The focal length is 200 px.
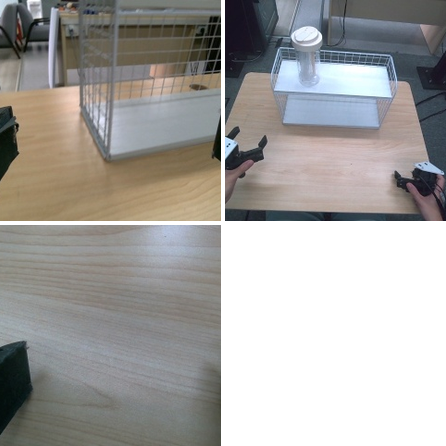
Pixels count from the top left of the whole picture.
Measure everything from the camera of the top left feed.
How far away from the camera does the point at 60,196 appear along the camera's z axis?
231 mm

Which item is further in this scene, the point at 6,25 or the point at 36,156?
the point at 6,25

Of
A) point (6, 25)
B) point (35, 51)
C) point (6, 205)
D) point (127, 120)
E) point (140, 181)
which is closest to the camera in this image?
point (6, 205)

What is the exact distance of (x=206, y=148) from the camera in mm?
329

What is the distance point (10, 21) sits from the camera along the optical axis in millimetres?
2886

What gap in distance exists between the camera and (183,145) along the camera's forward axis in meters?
0.326

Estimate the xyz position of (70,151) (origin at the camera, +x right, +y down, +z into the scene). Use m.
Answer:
(-0.061, 0.062, 0.299)

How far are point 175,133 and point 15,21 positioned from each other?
334.6 cm

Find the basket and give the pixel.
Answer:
(97,83)

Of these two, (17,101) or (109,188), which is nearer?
(109,188)

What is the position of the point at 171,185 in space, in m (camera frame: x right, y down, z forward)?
(0.077, 0.095, 0.259)

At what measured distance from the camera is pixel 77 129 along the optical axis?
1.149ft

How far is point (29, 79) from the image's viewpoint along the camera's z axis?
7.624 feet

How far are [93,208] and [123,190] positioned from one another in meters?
0.044

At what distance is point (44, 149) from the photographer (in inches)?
11.77

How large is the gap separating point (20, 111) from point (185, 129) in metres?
0.313

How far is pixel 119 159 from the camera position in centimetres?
29.1

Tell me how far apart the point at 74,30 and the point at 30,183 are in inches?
58.12
